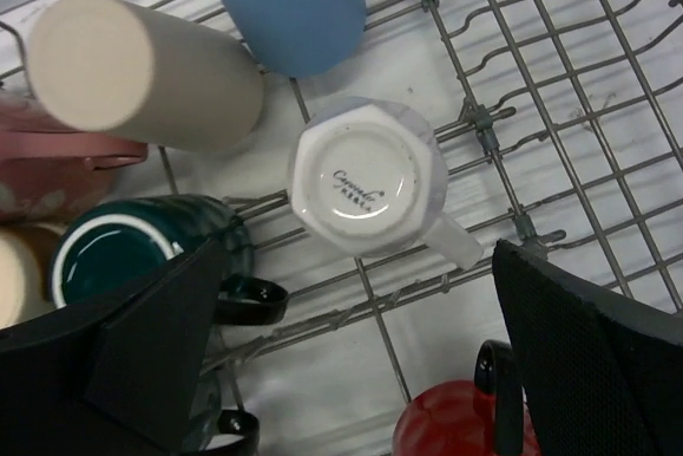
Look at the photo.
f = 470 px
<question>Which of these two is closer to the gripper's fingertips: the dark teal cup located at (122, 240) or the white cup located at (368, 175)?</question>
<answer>white cup</answer>
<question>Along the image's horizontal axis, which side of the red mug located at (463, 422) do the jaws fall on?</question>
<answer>left</answer>
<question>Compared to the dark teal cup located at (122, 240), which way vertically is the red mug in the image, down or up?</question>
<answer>down</answer>
